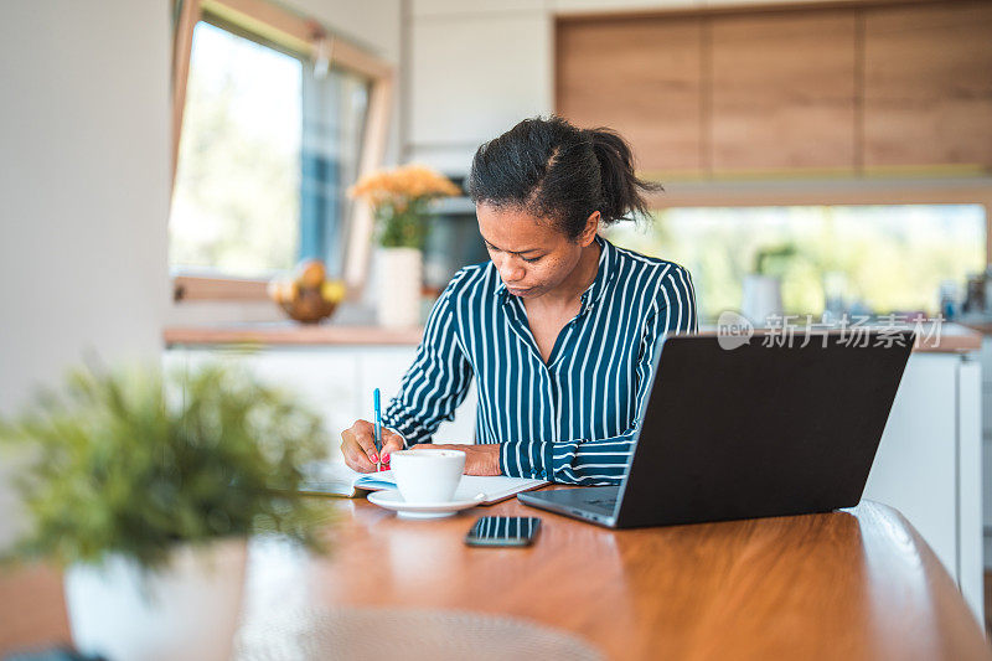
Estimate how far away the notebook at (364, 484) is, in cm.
134.4
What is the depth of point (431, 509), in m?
1.165
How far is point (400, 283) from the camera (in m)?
3.346
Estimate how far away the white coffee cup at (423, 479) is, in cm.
116.7
